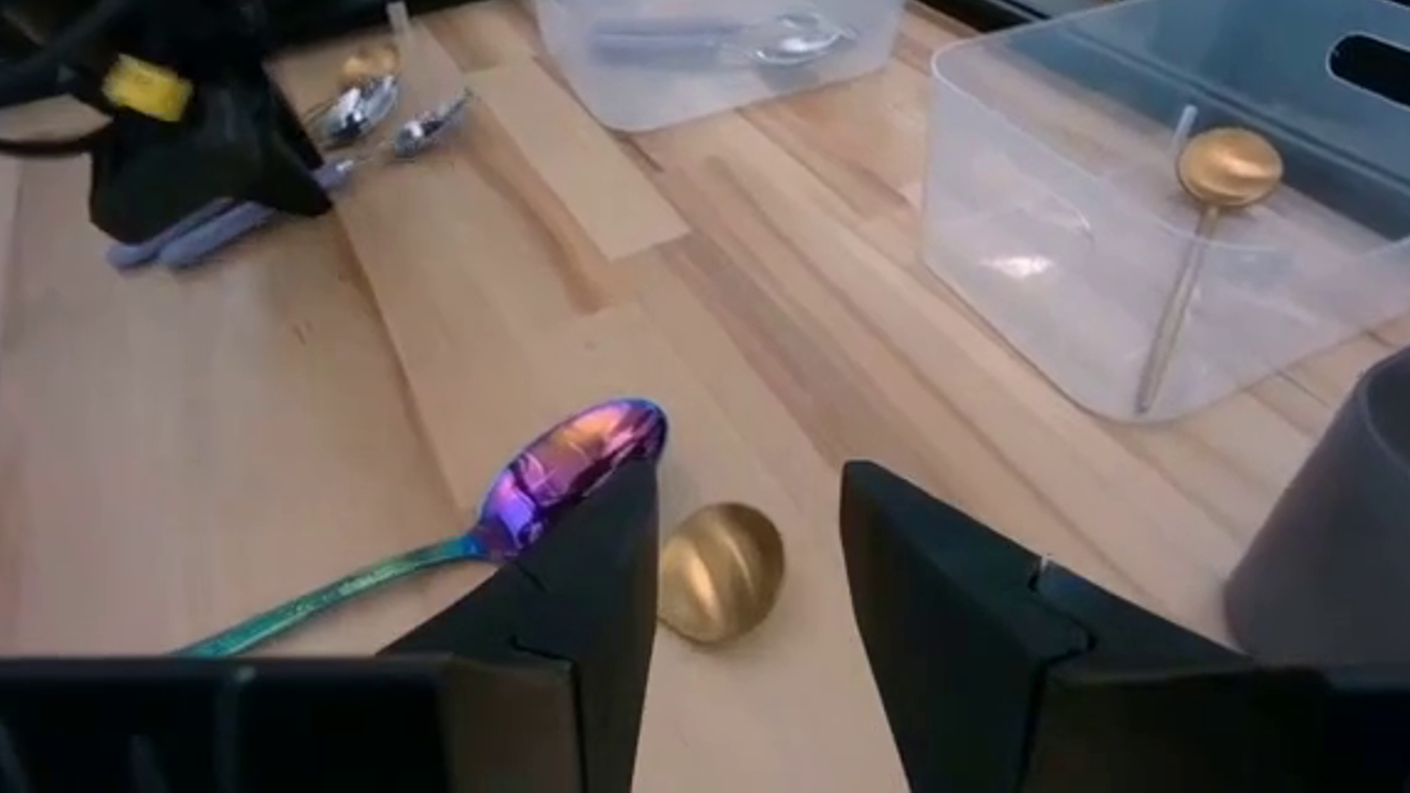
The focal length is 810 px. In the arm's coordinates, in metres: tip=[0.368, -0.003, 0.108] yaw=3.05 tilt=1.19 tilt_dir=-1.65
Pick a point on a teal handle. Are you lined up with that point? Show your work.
Teal handle: pixel (361, 594)
Going straight down, the gripper lands: below the picture
Gap right in the picture ≈ -0.111 m
Gap up in the picture ≈ 0.056 m
Picture right, in the arm's axes = (cos(yaw), sin(yaw)) = (cos(3.05), sin(3.05)) = (-0.996, 0.091)
Picture up, in the arm's axes = (-sin(yaw), cos(yaw)) = (-0.091, -0.996)
Move = gap right × picture right + gap up × picture up = -0.111 × (-0.996, 0.091) + 0.056 × (-0.091, -0.996) = (0.105, -0.066) m
Goal = tip + move = (0.368, -0.003) + (0.105, -0.066) = (0.473, -0.069) m
Distance to move = √(0.105² + (-0.066)²) = 0.124 m
Lined up (within 0.02 m)? 0.124 ≥ 0.02, so no
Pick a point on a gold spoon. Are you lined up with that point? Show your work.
Gold spoon: pixel (722, 571)
Going straight down, the gripper lands: below the picture
Gap right in the picture ≈ -0.006 m
Gap up in the picture ≈ 0.051 m
Picture right, in the arm's axes = (cos(yaw), sin(yaw)) = (cos(3.05), sin(3.05)) = (-0.996, 0.091)
Picture up, in the arm's axes = (-sin(yaw), cos(yaw)) = (-0.091, -0.996)
Move = gap right × picture right + gap up × picture up = -0.006 × (-0.996, 0.091) + 0.051 × (-0.091, -0.996) = (0.001, -0.051) m
Goal = tip + move = (0.368, -0.003) + (0.001, -0.051) = (0.369, -0.054) m
Distance to move = √(0.001² + (-0.051)²) = 0.051 m
Lined up (within 0.02 m)? 0.051 ≥ 0.02, so no
